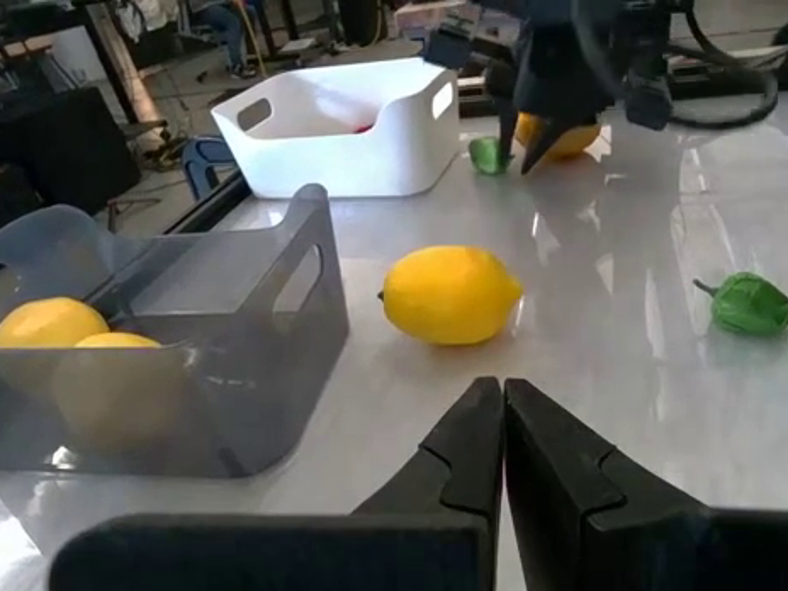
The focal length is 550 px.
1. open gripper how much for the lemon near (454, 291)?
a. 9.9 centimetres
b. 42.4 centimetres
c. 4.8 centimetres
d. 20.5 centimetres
c
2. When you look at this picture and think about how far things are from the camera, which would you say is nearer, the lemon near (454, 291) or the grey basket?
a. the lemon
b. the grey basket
b
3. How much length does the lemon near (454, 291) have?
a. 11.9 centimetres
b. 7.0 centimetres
b
